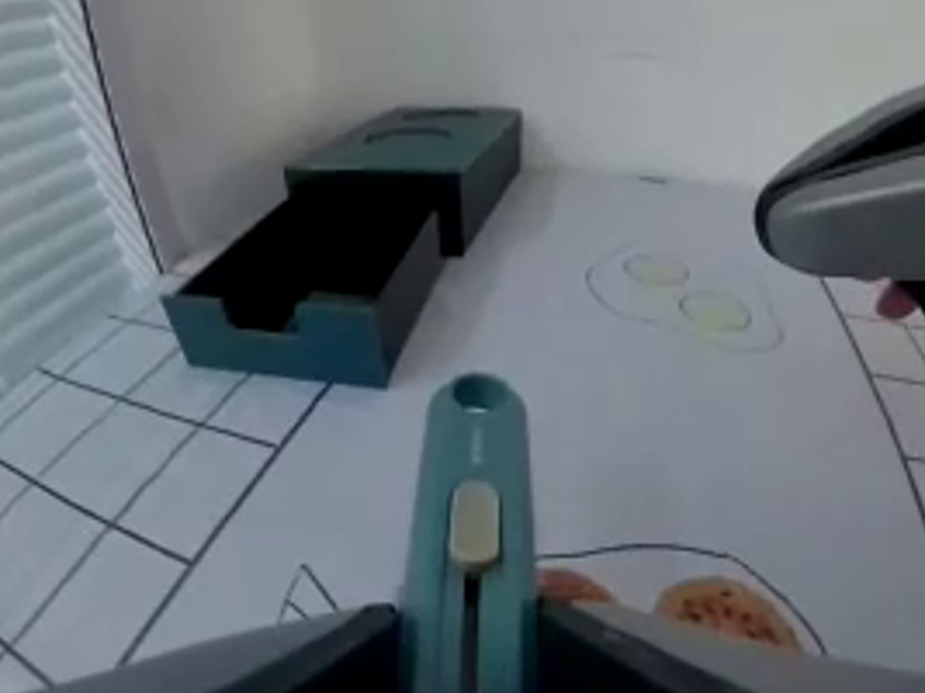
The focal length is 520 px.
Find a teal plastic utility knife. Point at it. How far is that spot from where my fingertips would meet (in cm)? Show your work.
Where the fingertips would meet: at (486, 600), depth ≈ 11.0 cm
Teal plastic utility knife: at (472, 556), depth ≈ 10.6 cm
Forward = object depth − fingertip depth = 10.6 − 11.0 = -0.4 cm
Right of the fingertips ≈ -0.3 cm
Down from the fingertips ≈ -1.2 cm
Straight-line distance = √(forward² + right² + down²) = √((-0.4)² + (-0.3)² + (-1.2)²) = 1.3 cm
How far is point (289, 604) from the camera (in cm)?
17.5
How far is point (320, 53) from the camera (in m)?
0.548
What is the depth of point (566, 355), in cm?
28.8
